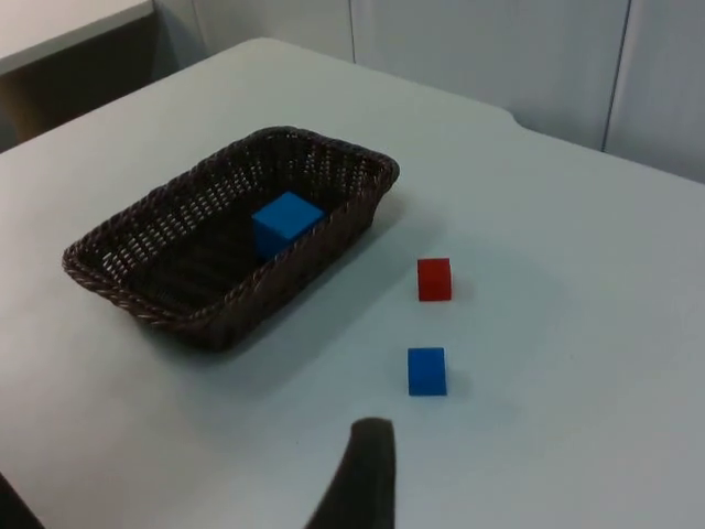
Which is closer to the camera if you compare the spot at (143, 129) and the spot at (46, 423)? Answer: When the spot at (143, 129) and the spot at (46, 423) are compared by distance to the camera, the closer is the spot at (46, 423).
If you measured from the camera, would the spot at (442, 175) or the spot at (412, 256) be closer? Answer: Of the two, the spot at (442, 175) and the spot at (412, 256), the one nearest the camera is the spot at (412, 256).
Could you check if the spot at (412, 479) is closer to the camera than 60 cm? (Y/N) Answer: Y
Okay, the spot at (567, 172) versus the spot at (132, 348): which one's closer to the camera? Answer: Of the spot at (567, 172) and the spot at (132, 348), the one in front from the camera's view is the spot at (132, 348).
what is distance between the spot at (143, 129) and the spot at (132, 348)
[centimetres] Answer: Straight-line distance, the spot at (143, 129) to the spot at (132, 348): 41.2 cm.
